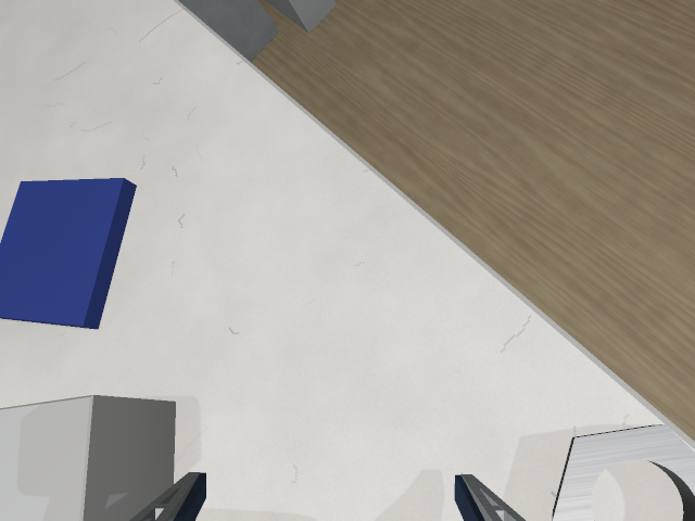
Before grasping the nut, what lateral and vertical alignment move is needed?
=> 7.5 cm right, then 1.6 cm up
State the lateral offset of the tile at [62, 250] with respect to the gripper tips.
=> 12.9 cm left
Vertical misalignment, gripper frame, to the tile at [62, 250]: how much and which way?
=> 6.5 cm up
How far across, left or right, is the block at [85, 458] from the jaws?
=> 7.8 cm left
